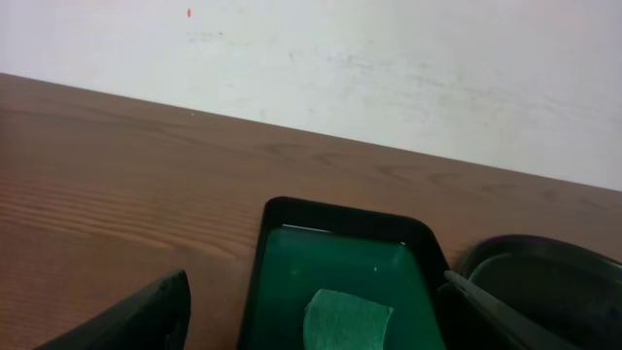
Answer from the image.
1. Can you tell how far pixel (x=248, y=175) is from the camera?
17.5 in
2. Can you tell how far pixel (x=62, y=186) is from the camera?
13.8 in
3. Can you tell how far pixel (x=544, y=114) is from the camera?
23.8 in
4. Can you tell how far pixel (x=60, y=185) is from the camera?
13.8 in
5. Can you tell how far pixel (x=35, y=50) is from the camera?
20.9 in
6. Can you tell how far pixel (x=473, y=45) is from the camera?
21.1 in
